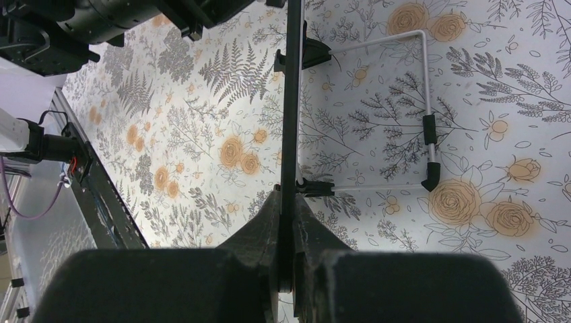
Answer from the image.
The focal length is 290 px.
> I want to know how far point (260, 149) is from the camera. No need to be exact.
38 cm.
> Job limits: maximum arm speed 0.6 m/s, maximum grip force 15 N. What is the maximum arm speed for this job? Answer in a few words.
0.6 m/s
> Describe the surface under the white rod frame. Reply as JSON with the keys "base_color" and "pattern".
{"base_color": "white", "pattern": "orange-tan flowers and dark grey leaves"}
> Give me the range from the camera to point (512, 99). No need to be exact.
23 cm.
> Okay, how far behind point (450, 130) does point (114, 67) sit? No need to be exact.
40 cm.
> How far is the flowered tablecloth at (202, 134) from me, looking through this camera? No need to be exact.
45 cm.
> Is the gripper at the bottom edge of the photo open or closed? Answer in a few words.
It looks closed, or nearly so.
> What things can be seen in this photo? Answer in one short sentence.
A floral-patterned surface, a white frame of thin rods with black joints, a long black bar, and black robot or gripper parts are in view.
